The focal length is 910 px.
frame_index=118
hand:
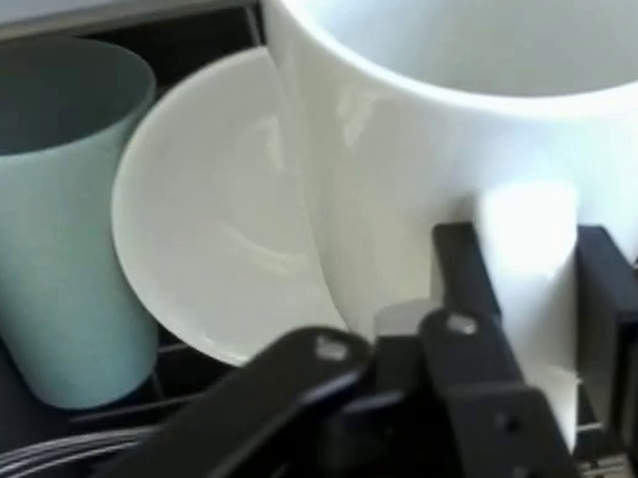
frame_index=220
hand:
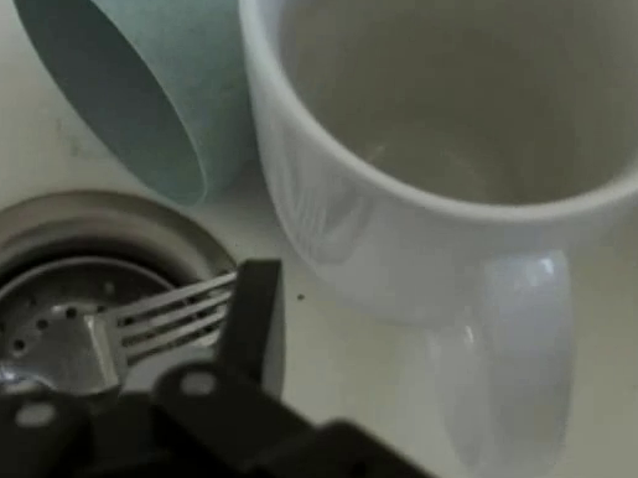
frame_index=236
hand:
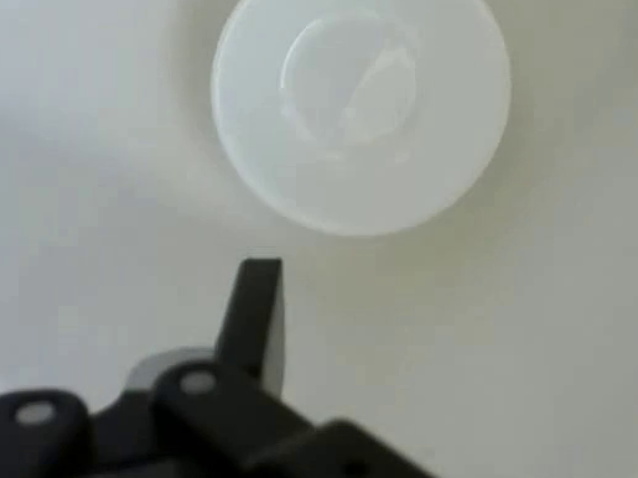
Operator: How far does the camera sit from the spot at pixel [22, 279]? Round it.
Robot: 46 cm.
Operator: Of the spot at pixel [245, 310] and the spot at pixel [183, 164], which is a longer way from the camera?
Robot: The spot at pixel [183, 164].
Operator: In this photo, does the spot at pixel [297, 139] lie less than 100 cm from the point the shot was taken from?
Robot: Yes.
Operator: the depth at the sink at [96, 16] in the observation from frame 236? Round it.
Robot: 42 cm.
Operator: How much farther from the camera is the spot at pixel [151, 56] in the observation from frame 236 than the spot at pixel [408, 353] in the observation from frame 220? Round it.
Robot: 14 cm.
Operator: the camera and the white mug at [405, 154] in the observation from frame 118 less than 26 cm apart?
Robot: Yes.
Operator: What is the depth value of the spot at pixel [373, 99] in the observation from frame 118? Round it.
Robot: 15 cm.
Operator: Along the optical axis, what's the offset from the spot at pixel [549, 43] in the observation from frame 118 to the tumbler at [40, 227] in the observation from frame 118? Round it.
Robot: 10 cm.
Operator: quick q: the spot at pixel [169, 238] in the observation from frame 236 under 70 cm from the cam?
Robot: Yes.
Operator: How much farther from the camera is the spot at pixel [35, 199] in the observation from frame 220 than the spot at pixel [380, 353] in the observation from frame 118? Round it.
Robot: 17 cm.
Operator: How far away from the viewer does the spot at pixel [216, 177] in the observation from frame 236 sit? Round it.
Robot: 46 cm.
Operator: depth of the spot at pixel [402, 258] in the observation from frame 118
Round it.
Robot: 18 cm.
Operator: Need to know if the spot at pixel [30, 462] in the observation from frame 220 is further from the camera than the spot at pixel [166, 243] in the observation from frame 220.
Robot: No.
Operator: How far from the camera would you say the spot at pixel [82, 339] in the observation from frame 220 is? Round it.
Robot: 29 cm.
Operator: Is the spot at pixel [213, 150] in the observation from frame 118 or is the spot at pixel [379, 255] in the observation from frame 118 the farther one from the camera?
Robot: The spot at pixel [213, 150] in the observation from frame 118.
